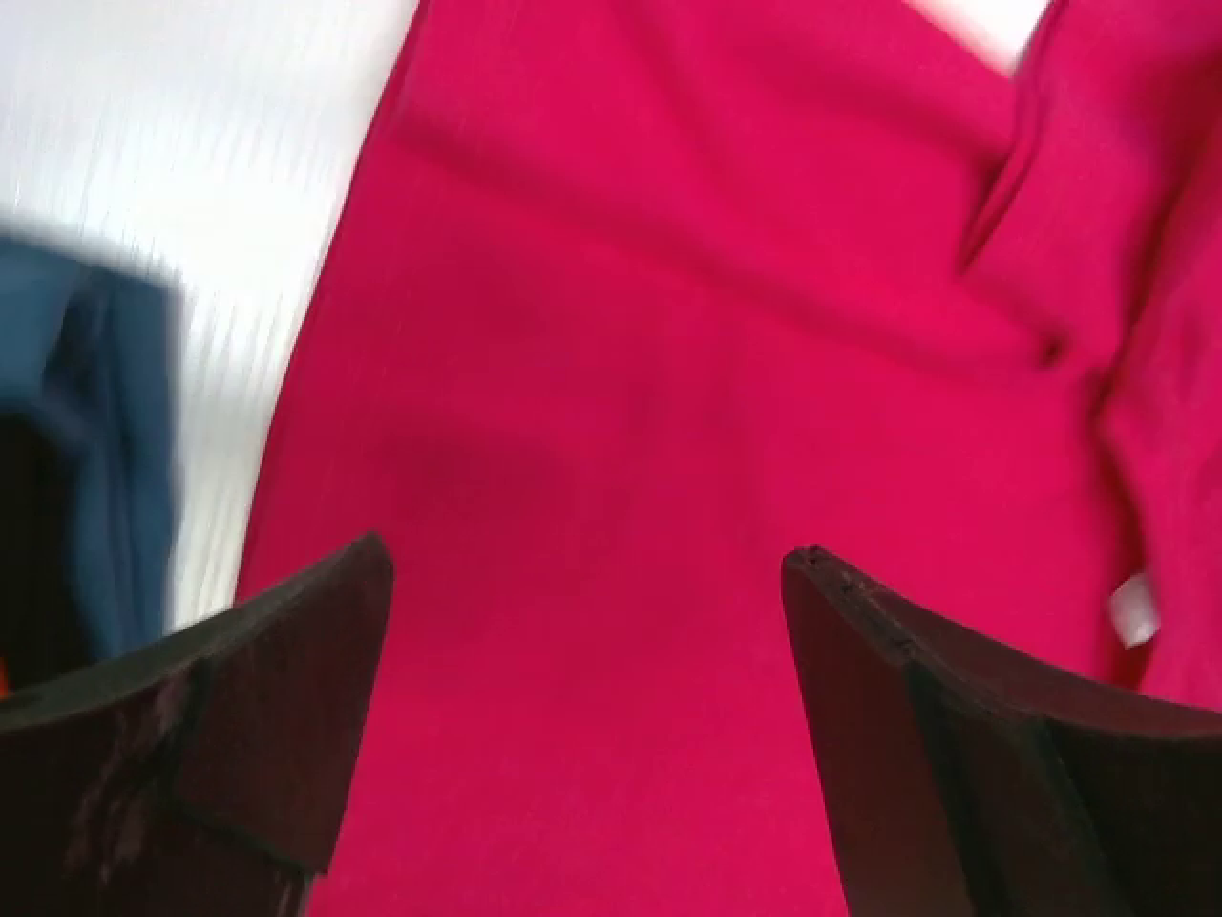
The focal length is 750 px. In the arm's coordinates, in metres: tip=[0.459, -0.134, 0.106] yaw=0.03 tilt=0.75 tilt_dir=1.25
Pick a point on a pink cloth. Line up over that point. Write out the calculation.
Pink cloth: pixel (701, 287)
Spot straight below the gripper: (511, 484)
Gap right in the image ≈ 0.060 m
Gap up in the image ≈ 0.058 m
Image right, in the arm's axes = (cos(yaw), sin(yaw)) = (cos(0.03), sin(0.03)) = (1.000, 0.030)
Image up, in the arm's axes = (-sin(yaw), cos(yaw)) = (-0.030, 1.000)
Move = gap right × image right + gap up × image up = 0.060 × (1.000, 0.030) + 0.058 × (-0.030, 1.000) = (0.058, 0.060) m
New position = tip + move = (0.459, -0.134) + (0.058, 0.060) = (0.517, -0.074) m
Length of the move = √(0.058² + 0.060²) = 0.083 m
Lined up before the move (within 0.02 m)? 0.083 ≥ 0.02, so no
